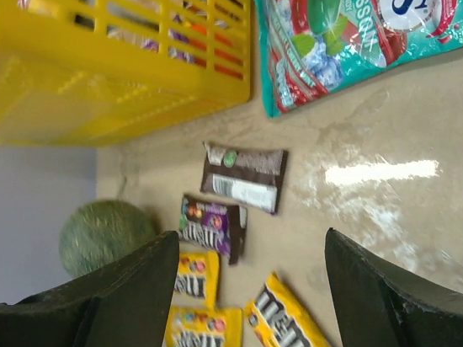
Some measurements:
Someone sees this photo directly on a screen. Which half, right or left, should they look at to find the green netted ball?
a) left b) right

a) left

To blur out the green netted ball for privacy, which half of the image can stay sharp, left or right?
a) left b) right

b) right

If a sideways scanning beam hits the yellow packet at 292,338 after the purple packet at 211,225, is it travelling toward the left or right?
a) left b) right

b) right

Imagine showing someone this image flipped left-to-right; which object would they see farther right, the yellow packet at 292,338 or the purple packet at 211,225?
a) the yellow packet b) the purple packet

b) the purple packet

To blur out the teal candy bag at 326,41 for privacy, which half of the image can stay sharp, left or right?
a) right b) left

b) left

